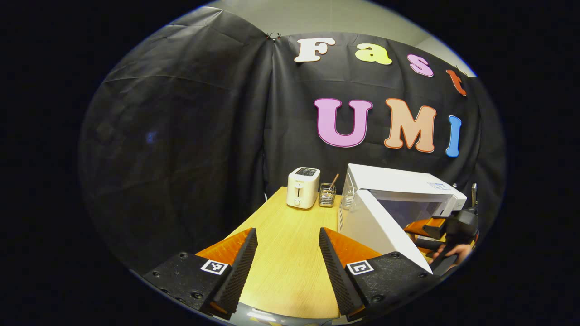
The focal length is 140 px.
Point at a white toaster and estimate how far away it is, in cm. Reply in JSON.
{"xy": [301, 196], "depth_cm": 58.3}
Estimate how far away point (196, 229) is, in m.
0.457
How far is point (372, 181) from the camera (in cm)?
32.6
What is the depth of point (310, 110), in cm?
74.4
